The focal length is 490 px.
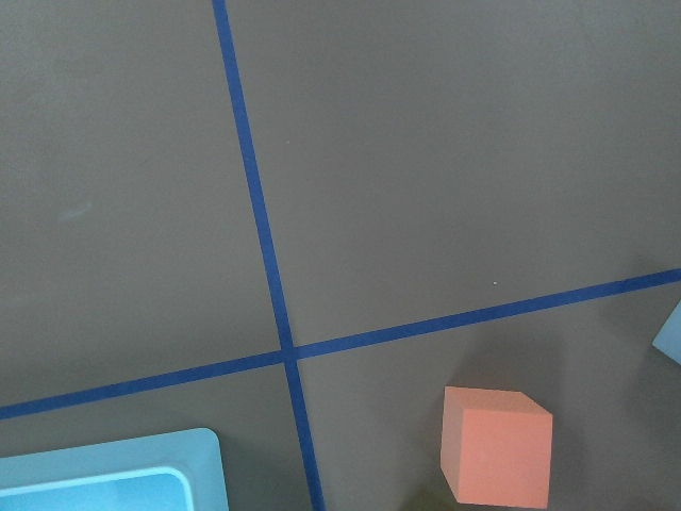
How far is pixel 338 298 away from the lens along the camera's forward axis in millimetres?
383

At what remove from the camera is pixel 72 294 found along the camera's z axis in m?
0.379

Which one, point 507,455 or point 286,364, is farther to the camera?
point 286,364

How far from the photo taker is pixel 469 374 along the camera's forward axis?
38.4cm

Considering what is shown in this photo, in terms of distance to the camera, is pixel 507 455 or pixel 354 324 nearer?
pixel 507 455

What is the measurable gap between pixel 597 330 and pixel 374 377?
7.03 inches

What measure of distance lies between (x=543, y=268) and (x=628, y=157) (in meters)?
0.111

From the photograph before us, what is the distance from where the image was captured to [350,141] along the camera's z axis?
0.383 metres

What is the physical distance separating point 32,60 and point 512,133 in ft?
1.234

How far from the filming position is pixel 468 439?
32.4cm

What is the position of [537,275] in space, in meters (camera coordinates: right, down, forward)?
(0.154, 0.014, 0.385)

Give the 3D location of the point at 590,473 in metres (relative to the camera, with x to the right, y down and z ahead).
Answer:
(0.195, 0.169, 0.385)

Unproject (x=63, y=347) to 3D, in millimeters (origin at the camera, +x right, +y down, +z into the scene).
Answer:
(-213, 69, 378)

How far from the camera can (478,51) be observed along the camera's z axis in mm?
385

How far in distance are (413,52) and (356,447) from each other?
310 millimetres

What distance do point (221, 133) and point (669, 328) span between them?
37.5 centimetres

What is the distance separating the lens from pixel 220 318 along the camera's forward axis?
37.9 centimetres

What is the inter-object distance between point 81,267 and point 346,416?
23.4 cm

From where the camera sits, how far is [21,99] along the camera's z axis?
37.9 centimetres

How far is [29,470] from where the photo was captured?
343mm
